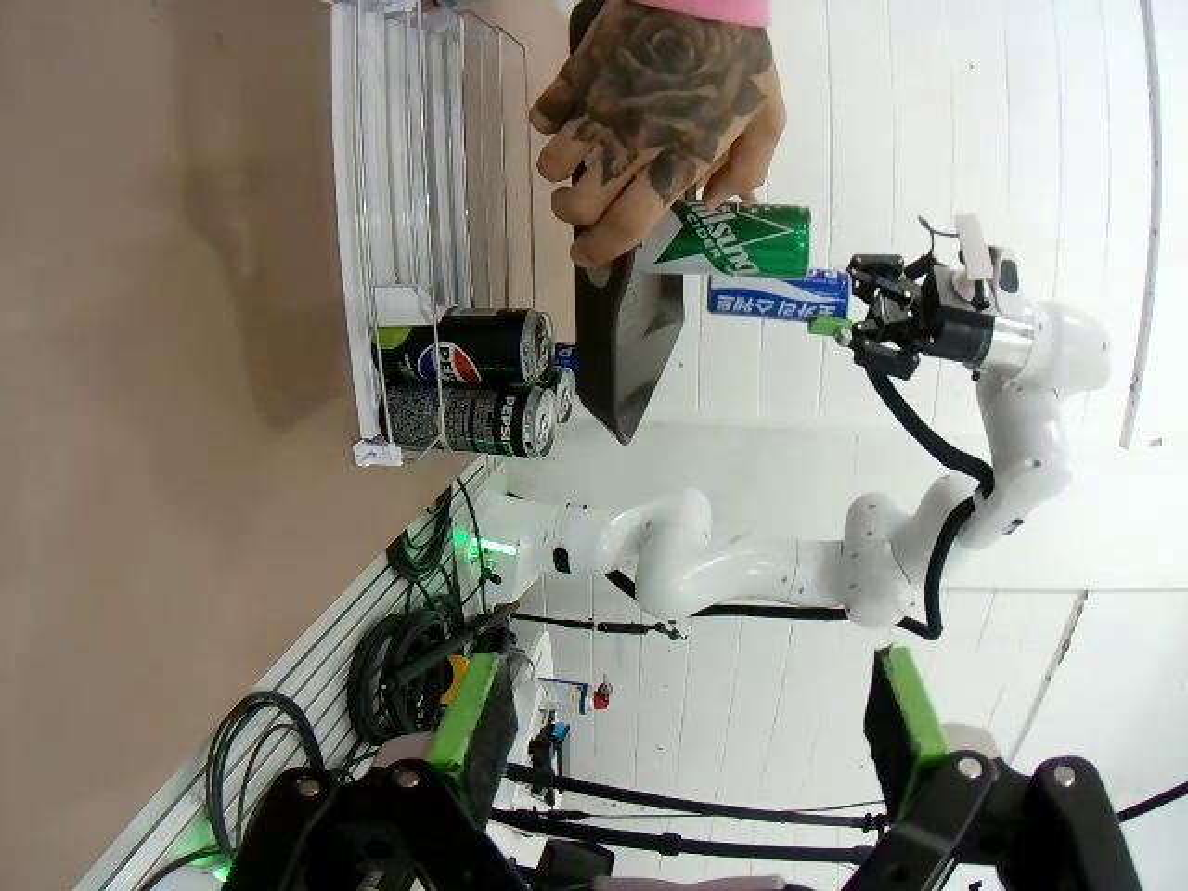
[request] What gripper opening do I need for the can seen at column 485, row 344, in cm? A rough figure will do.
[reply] Roughly 5 cm
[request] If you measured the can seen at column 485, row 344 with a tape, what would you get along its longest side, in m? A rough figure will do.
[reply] Roughly 0.13 m
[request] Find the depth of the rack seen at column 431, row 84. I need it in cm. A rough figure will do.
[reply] Roughly 54 cm
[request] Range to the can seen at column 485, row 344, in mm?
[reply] Roughly 473 mm
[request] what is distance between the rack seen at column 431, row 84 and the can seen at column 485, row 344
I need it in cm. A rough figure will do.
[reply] Roughly 28 cm
